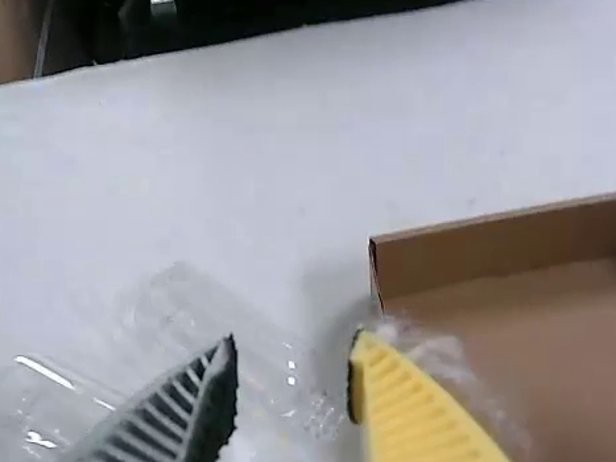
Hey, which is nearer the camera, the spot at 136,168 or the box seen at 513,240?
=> box seen at 513,240
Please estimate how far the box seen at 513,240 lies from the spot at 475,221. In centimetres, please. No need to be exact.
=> 3
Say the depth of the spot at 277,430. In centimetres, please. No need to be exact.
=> 27
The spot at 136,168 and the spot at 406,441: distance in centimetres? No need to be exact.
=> 29
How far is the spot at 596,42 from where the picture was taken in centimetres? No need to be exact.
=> 40
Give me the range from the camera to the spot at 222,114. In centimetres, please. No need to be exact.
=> 37
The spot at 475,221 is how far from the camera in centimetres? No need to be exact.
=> 27
